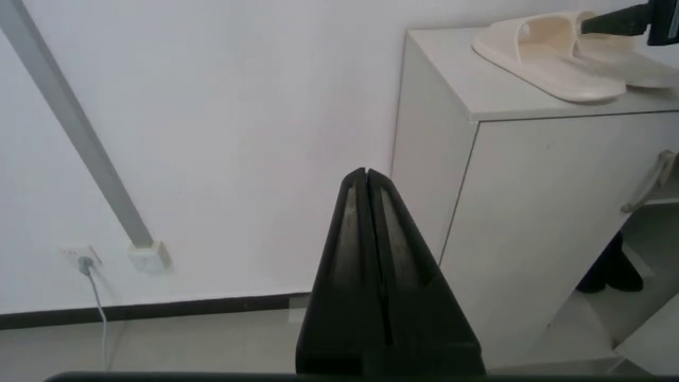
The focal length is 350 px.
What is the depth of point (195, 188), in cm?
58.4
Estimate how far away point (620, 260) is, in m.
0.56
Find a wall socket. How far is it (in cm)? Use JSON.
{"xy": [82, 260], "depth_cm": 66.1}
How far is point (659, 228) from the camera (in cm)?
54.1
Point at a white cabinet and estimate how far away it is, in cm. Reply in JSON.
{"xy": [530, 202], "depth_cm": 34.6}
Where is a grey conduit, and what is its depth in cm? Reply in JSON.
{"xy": [73, 126], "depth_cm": 48.6}
